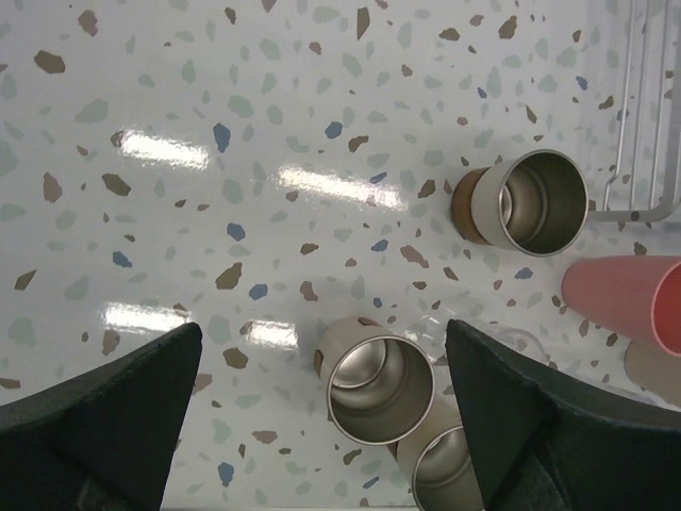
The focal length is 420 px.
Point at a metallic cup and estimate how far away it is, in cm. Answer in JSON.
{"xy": [377, 375], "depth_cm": 35.7}
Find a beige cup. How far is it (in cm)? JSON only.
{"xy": [431, 474], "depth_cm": 35.4}
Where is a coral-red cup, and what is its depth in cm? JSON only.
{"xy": [625, 293], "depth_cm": 32.9}
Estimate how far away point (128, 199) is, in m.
0.307
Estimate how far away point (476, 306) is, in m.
0.387
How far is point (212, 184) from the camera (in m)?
0.321
